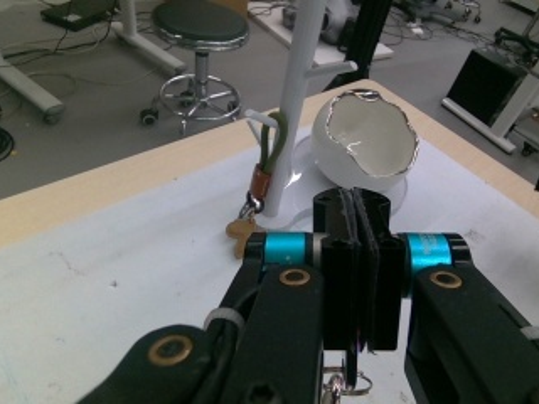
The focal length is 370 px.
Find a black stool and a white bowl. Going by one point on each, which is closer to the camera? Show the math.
Black stool: pixel (197, 26), depth ≈ 116.3 cm
White bowl: pixel (364, 137), depth ≈ 49.9 cm
Comparison: 49.9 < 116.3
Closer to the camera: white bowl
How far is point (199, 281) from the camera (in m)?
0.357
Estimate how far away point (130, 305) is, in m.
0.326
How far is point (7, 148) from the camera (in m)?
1.216
